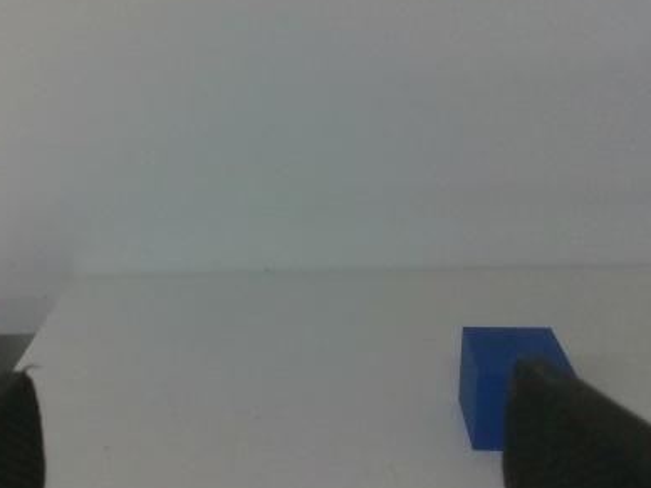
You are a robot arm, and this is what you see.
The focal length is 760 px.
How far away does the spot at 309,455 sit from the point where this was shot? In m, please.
Estimated at 0.428 m.
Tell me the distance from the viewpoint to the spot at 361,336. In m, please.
The camera is 0.549 m from the spot at 361,336.
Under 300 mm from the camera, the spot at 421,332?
No.
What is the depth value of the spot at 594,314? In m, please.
The depth is 0.581 m.
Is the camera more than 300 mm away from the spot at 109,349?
Yes.
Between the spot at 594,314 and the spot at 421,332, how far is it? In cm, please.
Best guess: 13.0 cm.
